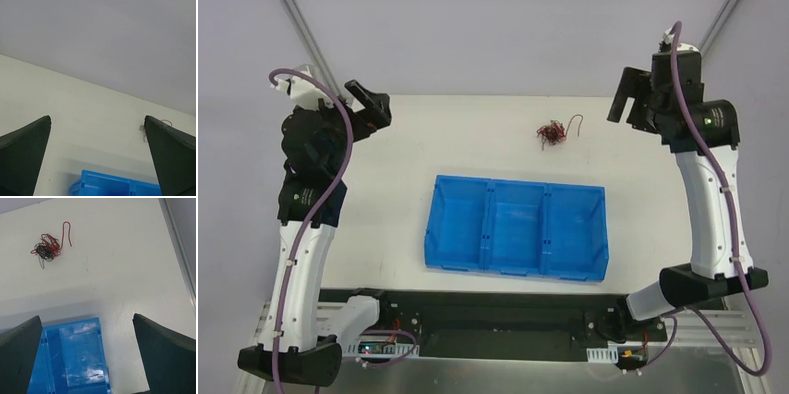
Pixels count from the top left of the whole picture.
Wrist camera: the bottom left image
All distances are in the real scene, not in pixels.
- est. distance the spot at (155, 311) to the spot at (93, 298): 8 inches.
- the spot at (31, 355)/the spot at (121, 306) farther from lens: The spot at (121, 306).
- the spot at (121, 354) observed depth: 20 inches.
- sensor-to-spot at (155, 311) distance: 20 inches.
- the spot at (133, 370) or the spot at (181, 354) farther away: The spot at (133, 370).
